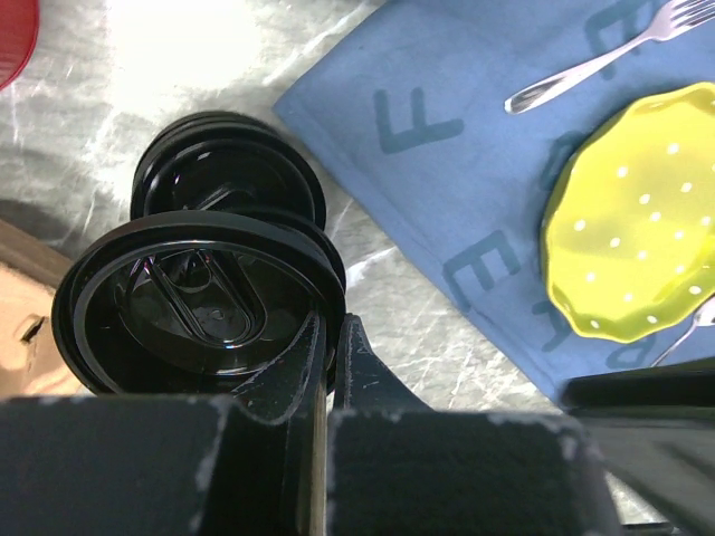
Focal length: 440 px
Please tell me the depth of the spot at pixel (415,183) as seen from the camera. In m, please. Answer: ~0.280 m
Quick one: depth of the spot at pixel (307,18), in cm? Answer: ~23.7 cm
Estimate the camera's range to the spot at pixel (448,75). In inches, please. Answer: ~10.1 in
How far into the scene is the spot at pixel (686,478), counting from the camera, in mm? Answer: ~156 mm
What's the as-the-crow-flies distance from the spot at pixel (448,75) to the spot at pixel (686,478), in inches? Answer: ~8.9 in
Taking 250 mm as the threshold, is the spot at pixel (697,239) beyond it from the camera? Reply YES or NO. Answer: YES
